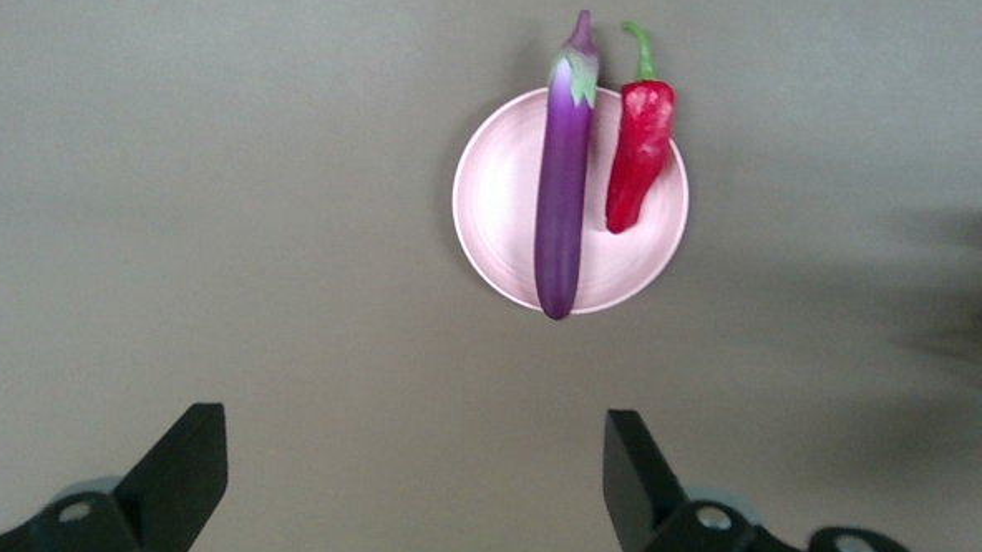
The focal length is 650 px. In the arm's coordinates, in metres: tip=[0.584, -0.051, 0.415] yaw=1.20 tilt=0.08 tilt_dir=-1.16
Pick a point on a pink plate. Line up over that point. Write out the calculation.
Pink plate: at (493, 196)
Spot straight below the gripper: (471, 207)
Gap right in the image ≈ 0.020 m
Gap up in the image ≈ 0.008 m
Image right, in the arm's axes = (cos(yaw), sin(yaw)) = (cos(1.20), sin(1.20)) = (0.362, 0.932)
Image up, in the arm's axes = (-sin(yaw), cos(yaw)) = (-0.932, 0.362)
Move = gap right × image right + gap up × image up = 0.020 × (0.362, 0.932) + 0.008 × (-0.932, 0.362) = (0.000, 0.022) m
Target = tip + move = (0.584, -0.051) + (0.000, 0.022) = (0.584, -0.029) m
Distance to move = √(0.000² + 0.022²) = 0.022 m
Lined up before moving (within 0.02 m)? 0.022 ≥ 0.02, so no
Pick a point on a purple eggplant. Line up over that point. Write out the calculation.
Purple eggplant: at (574, 72)
Spot straight below the gripper: (471, 207)
Gap right in the image ≈ 0.083 m
Gap up in the image ≈ 0.110 m
Image right, in the arm's axes = (cos(yaw), sin(yaw)) = (cos(1.20), sin(1.20)) = (0.362, 0.932)
Image up, in the arm's axes = (-sin(yaw), cos(yaw)) = (-0.932, 0.362)
Move = gap right × image right + gap up × image up = 0.083 × (0.362, 0.932) + 0.110 × (-0.932, 0.362) = (-0.072, 0.117) m
Target = tip + move = (0.584, -0.051) + (-0.072, 0.117) = (0.512, 0.066) m
Distance to move = √((-0.072)² + 0.117²) = 0.137 m
Lined up before moving (within 0.02 m)? 0.137 ≥ 0.02, so no
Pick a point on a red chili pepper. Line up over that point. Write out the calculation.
Red chili pepper: at (647, 100)
Spot straight below the gripper: (471, 207)
Gap right in the image ≈ 0.139 m
Gap up in the image ≈ 0.089 m
Image right, in the arm's axes = (cos(yaw), sin(yaw)) = (cos(1.20), sin(1.20)) = (0.362, 0.932)
Image up, in the arm's axes = (-sin(yaw), cos(yaw)) = (-0.932, 0.362)
Move = gap right × image right + gap up × image up = 0.139 × (0.362, 0.932) + 0.089 × (-0.932, 0.362) = (-0.033, 0.162) m
Target = tip + move = (0.584, -0.051) + (-0.033, 0.162) = (0.551, 0.111) m
Distance to move = √((-0.033)² + 0.162²) = 0.165 m
Lined up before moving (within 0.02 m)? 0.165 ≥ 0.02, so no
